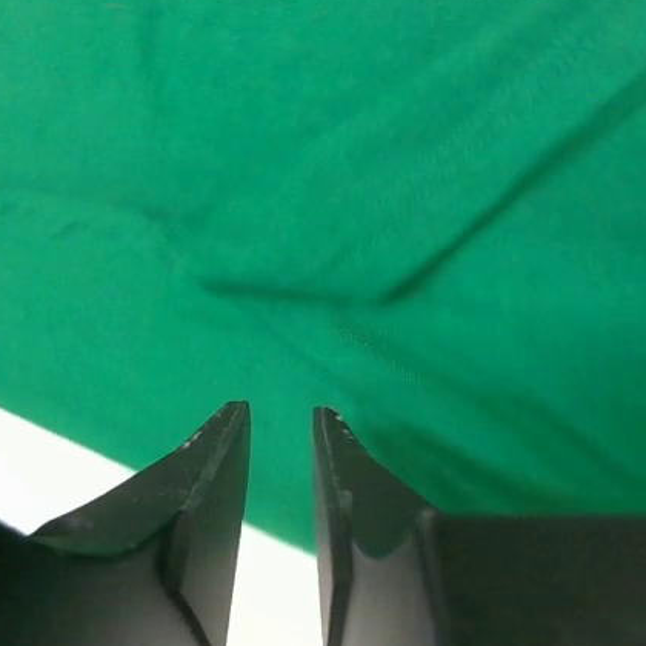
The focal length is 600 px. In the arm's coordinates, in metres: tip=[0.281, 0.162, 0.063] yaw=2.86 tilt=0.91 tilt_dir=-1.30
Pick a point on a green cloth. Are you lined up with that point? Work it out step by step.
Green cloth: pixel (479, 217)
Going straight down, the gripper lands at: (373, 390)
Offset right in the image ≈ 0.032 m
Offset up in the image ≈ 0.052 m
Image right, in the arm's axes = (cos(yaw), sin(yaw)) = (cos(2.86), sin(2.86)) = (-0.961, 0.278)
Image up, in the arm's axes = (-sin(yaw), cos(yaw)) = (-0.278, -0.961)
Move = offset right * image right + offset up * image up = 0.032 * (-0.961, 0.278) + 0.052 * (-0.278, -0.961) = (-0.045, -0.041) m
New position = tip + move = (0.281, 0.162) + (-0.045, -0.041) = (0.236, 0.121) m
Length of the move = sqrt((-0.045)^2 + (-0.041)^2) = 0.061 m
Lined up (within 0.02 m)? 0.061 >= 0.02, so no
